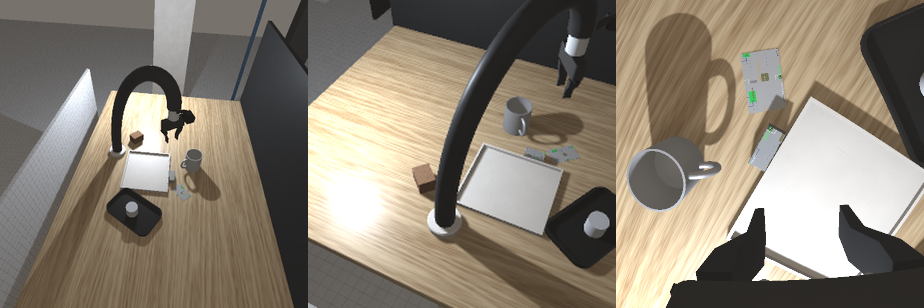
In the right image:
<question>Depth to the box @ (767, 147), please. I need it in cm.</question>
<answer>43 centimetres</answer>
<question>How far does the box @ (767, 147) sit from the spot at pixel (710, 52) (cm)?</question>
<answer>16 centimetres</answer>
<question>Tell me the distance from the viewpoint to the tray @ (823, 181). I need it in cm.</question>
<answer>46 centimetres</answer>
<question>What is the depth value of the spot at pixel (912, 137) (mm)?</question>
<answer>435 millimetres</answer>
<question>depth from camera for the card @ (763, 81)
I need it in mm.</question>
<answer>431 millimetres</answer>
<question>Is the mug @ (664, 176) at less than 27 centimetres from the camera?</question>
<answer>no</answer>
